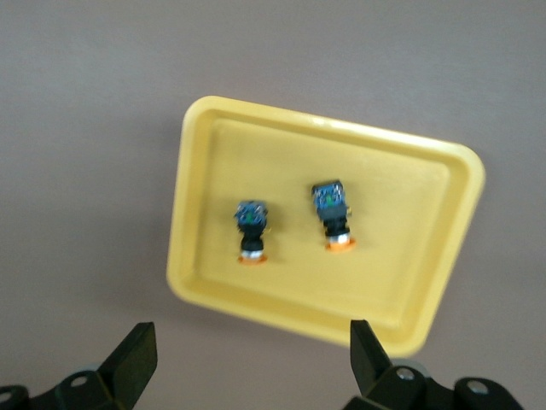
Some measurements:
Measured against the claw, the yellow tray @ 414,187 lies right.
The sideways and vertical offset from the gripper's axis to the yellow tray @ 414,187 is 0.174m to the right and 0.056m up.
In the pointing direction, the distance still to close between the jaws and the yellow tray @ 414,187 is 0.222m.
